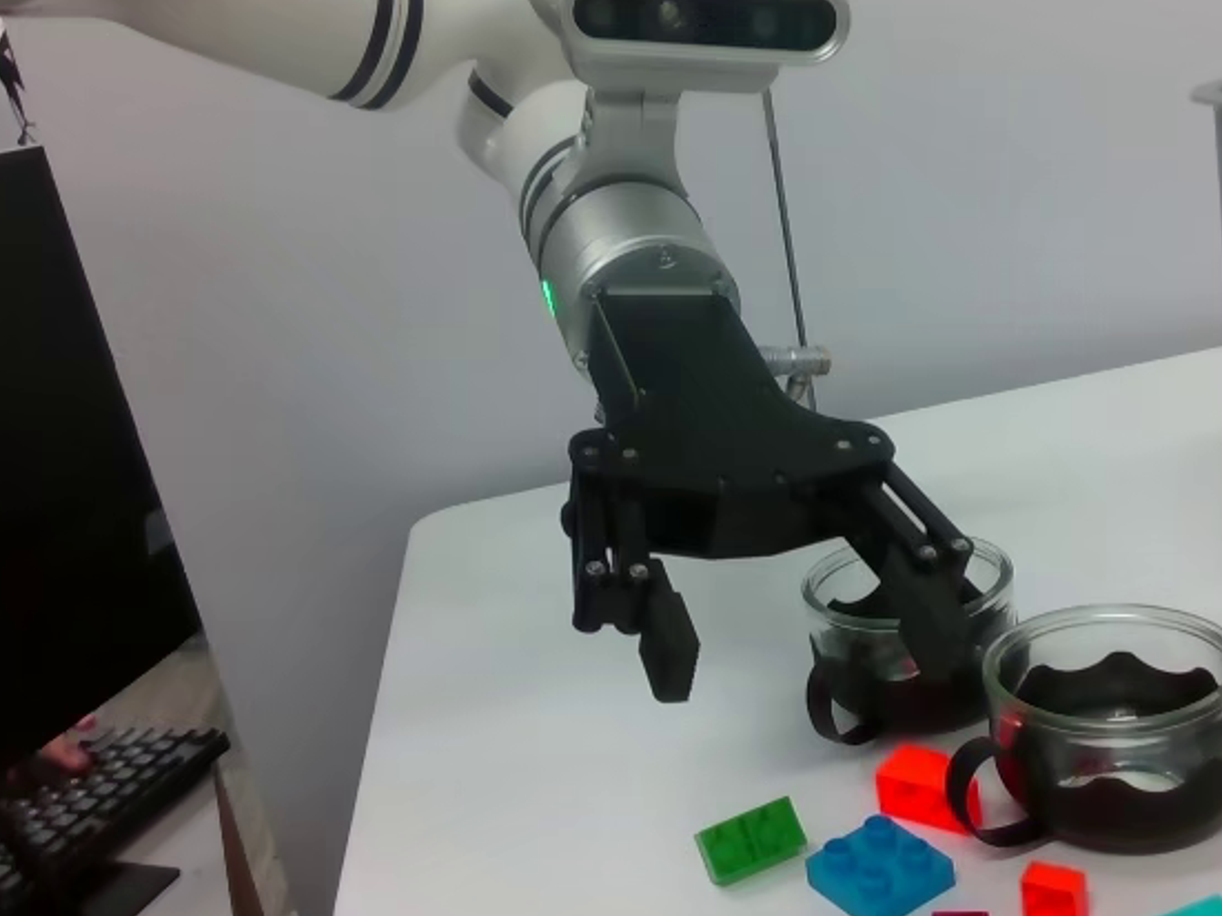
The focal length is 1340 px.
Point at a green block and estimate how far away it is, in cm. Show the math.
Pixel: (750, 839)
Opposite edges: (705, 861), (800, 822)
Size in the image = √((800 − 705)² + (861 − 822)²) = 103 px
Actual size ≈ 3.3 cm
Depth = focal length × actual size ÷ size in the image = 1340 × 3.3 ÷ 103 = 42.9 cm
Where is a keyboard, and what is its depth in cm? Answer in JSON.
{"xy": [96, 788], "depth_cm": 95.0}
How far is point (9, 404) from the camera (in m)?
0.836
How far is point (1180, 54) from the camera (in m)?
0.808
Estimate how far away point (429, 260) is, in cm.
79.5
